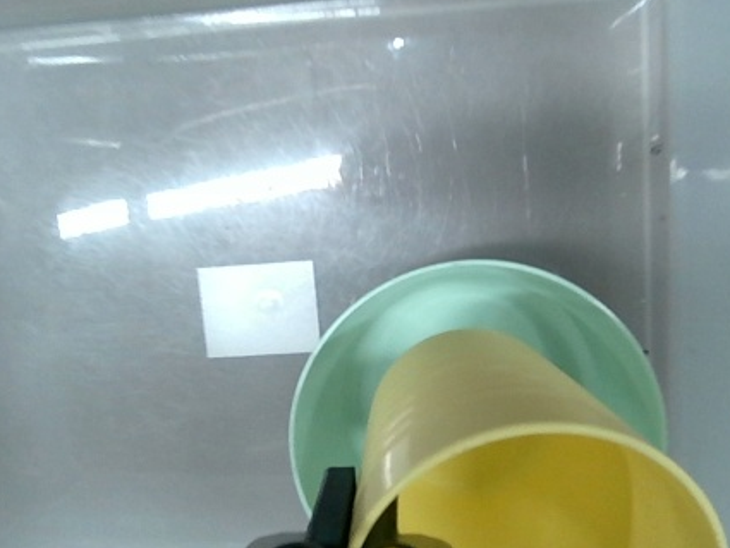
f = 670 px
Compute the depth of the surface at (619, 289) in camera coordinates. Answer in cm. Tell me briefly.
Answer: It's about 24.5 cm away.
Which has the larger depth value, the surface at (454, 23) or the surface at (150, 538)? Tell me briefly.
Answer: The surface at (150, 538) lies farther out.
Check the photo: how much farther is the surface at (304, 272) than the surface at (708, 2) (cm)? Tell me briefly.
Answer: Around 5.7 cm deeper.
